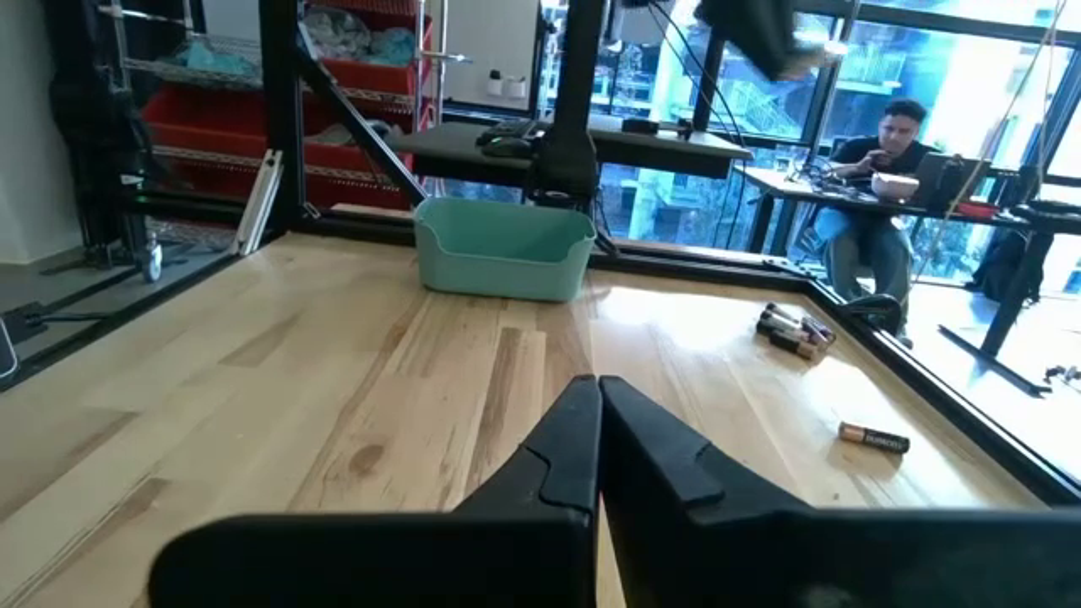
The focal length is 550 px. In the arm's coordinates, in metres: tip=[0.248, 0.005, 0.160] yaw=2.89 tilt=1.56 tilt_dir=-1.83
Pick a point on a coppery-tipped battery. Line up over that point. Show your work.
Coppery-tipped battery: pixel (896, 445)
Spot straight below the gripper: below the picture
Offset right in the picture ≈ 0.281 m
Offset up in the picture ≈ 0.256 m
Picture right, in the arm's axes = (cos(yaw), sin(yaw)) = (cos(2.89), sin(2.89)) = (-0.969, 0.249)
Picture up, in the arm's axes = (-sin(yaw), cos(yaw)) = (-0.249, -0.969)
Move = offset right × picture right + offset up × picture up = 0.281 × (-0.969, 0.249) + 0.256 × (-0.249, -0.969) = (-0.336, -0.178) m
Goal = tip + move = (0.248, 0.005) + (-0.336, -0.178) = (-0.088, -0.173) m
Distance to move = √((-0.336)² + (-0.178)²) = 0.380 m
Lined up before the move (within 0.02 m)? 0.380 ≥ 0.02, so no
